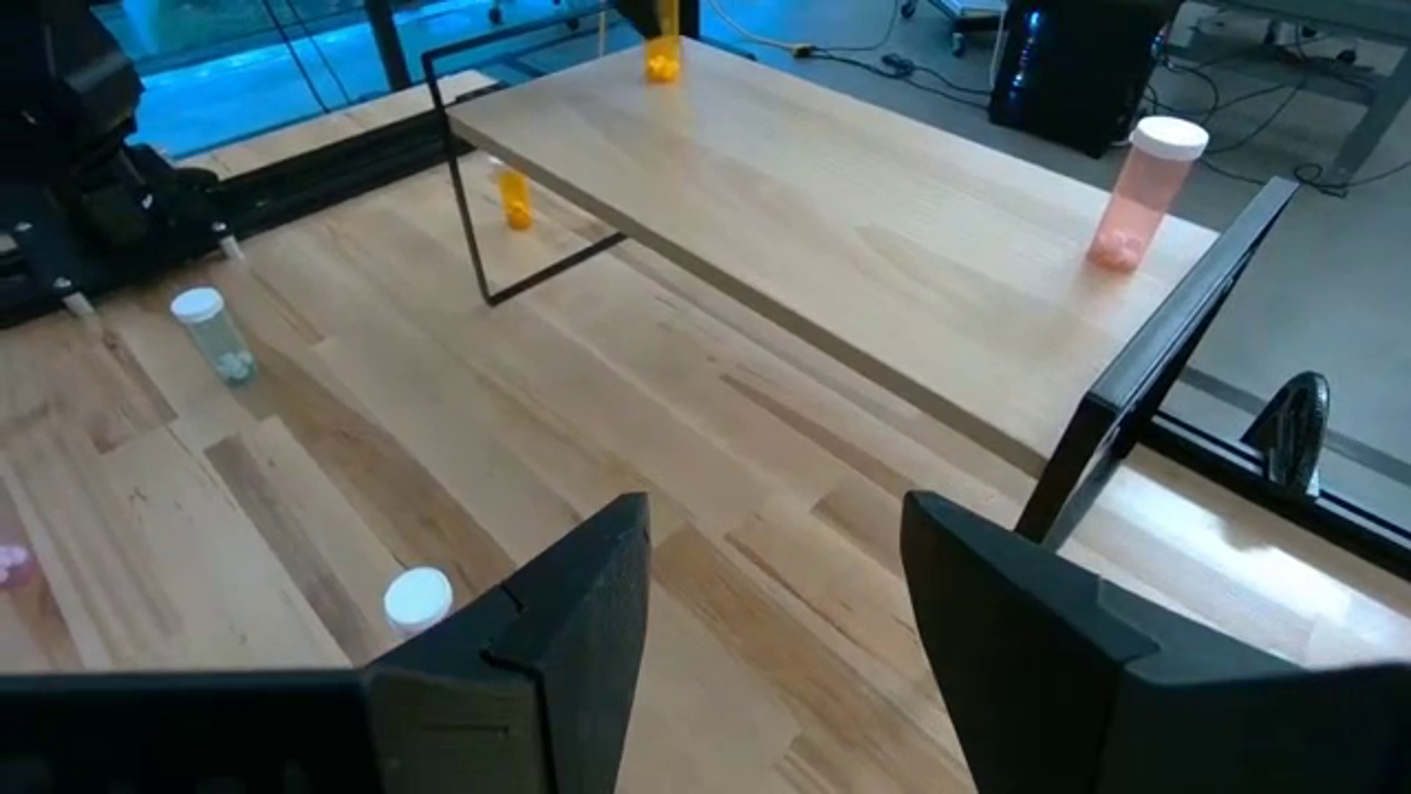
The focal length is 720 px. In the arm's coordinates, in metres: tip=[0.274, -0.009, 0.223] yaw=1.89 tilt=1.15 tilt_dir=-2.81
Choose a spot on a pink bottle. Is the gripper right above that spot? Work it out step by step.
Pink bottle: pixel (1169, 140)
Going straight down, the gripper lands: below the image
Gap right in the image: about 0.168 m
Gap up in the image: about 0.211 m
Image right, in the arm's axes = (cos(yaw), sin(yaw)) = (cos(1.89), sin(1.89)) = (-0.314, 0.949)
Image up, in the arm's axes = (-sin(yaw), cos(yaw)) = (-0.949, -0.314)
Move = gap right * image right + gap up * image up = 0.168 * (-0.314, 0.949) + 0.211 * (-0.949, -0.314) = (-0.253, 0.093) m
New position = tip + move = (0.274, -0.009) + (-0.253, 0.093) = (0.021, 0.084) m
Distance to move = sqrt((-0.253)^2 + 0.093^2) = 0.270 m
Lined up (within 0.02 m)? 0.270 >= 0.02, so no
